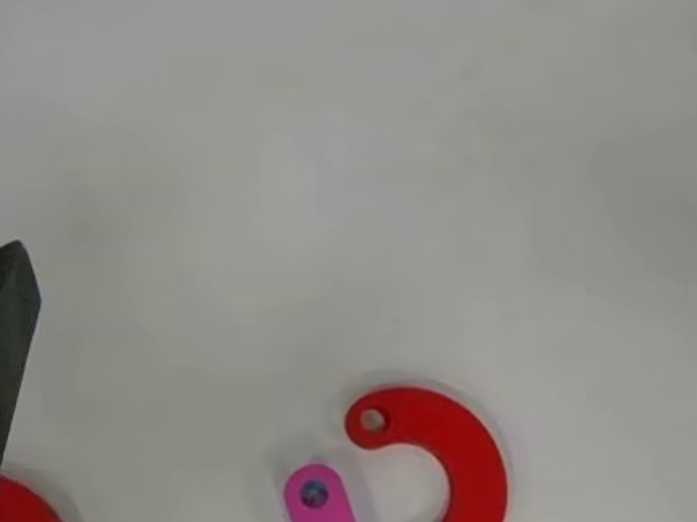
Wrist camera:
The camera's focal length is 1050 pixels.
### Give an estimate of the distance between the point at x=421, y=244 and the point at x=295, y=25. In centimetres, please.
9.6 centimetres

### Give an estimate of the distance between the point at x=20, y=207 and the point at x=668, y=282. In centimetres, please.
23.2 centimetres

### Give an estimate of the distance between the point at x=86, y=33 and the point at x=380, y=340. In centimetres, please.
15.5 centimetres

